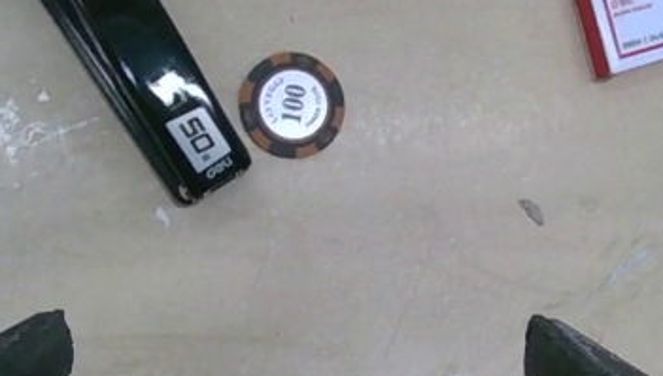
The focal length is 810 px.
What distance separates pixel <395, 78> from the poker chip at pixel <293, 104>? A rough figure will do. 43 mm.
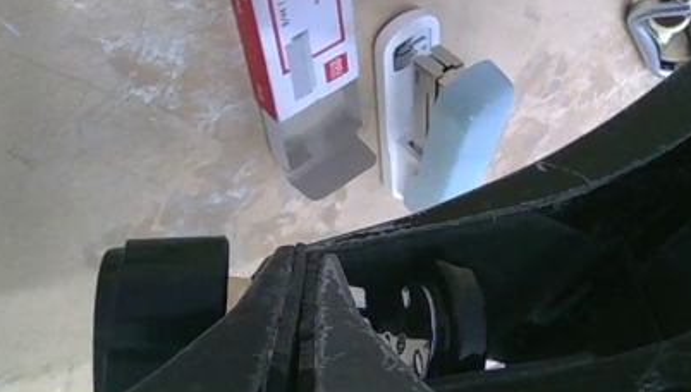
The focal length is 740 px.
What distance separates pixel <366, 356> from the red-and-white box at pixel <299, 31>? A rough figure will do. 170 mm.
